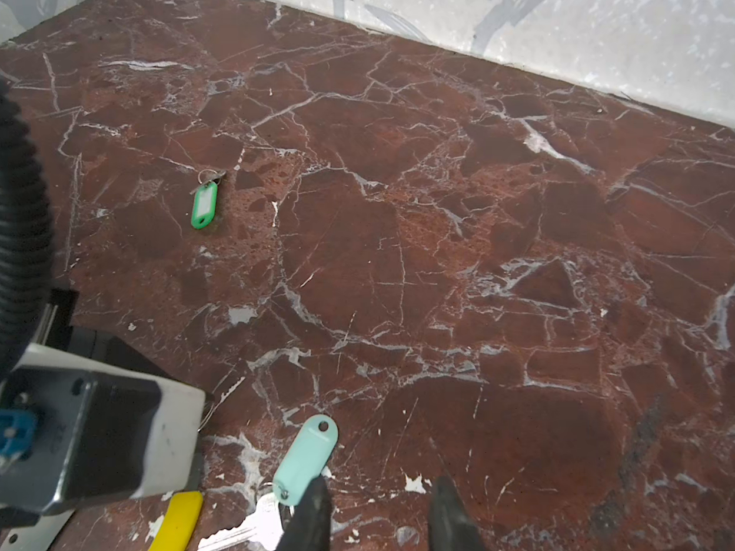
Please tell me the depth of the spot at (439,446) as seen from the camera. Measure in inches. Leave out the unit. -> 9.2
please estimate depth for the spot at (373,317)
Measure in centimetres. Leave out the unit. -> 28.0
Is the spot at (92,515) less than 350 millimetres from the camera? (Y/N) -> Y.
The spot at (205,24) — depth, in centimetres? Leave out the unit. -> 52.5
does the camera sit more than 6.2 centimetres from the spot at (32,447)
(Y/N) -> Y.
